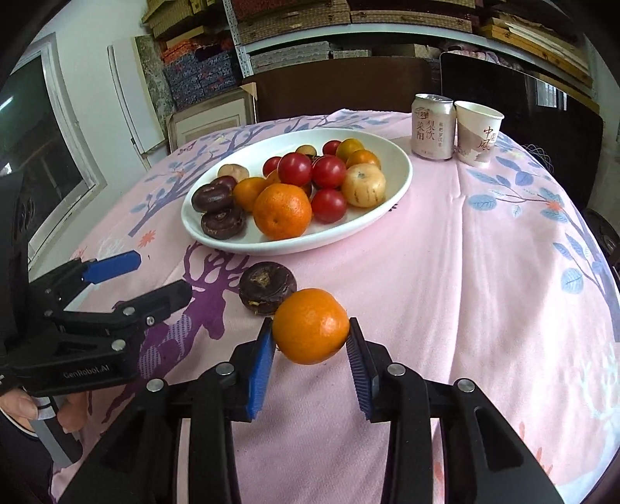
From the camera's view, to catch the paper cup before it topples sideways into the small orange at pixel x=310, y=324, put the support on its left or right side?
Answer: Left
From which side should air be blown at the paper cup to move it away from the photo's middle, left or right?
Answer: Left
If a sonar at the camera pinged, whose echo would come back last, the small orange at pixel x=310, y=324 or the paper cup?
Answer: The paper cup
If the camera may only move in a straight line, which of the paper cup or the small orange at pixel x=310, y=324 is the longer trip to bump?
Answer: The paper cup
